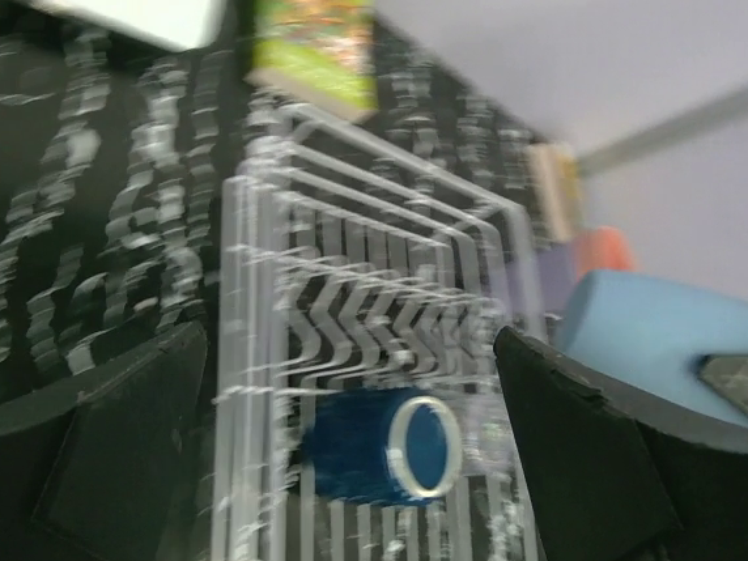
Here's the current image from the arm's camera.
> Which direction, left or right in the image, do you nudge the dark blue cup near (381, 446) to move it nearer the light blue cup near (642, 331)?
Right
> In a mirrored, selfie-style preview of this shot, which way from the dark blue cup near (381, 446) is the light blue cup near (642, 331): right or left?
Left
